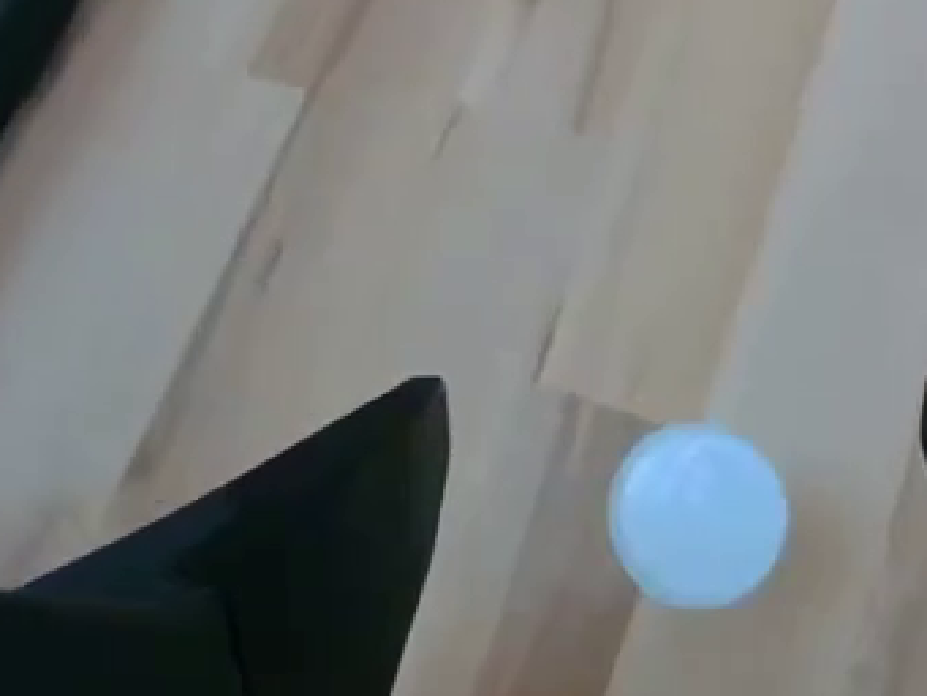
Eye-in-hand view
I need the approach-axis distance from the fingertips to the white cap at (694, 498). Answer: Approx. 12 millimetres.
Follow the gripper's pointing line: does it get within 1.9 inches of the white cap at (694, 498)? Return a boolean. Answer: True
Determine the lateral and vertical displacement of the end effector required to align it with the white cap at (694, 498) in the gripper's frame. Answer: 4 millimetres right and 21 millimetres down.
